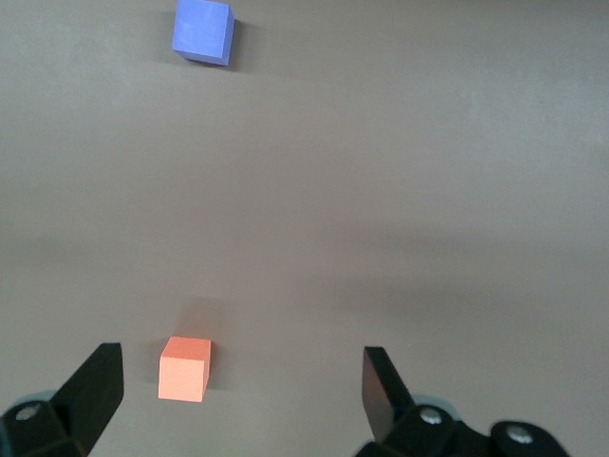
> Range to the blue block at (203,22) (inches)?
18.5 inches.
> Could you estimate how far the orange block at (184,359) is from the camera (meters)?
0.551 meters.
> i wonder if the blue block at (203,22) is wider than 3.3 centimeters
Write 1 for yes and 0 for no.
1
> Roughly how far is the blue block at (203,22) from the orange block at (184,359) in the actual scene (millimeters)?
428 millimeters.
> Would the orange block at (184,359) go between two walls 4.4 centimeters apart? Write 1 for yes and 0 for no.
0
